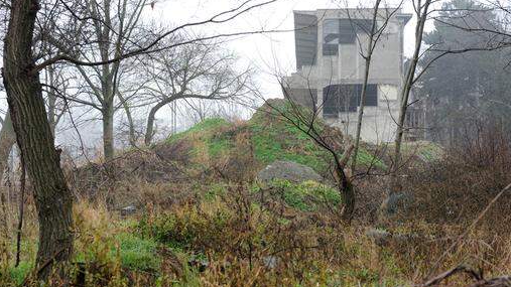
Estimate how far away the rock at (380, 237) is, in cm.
757.4
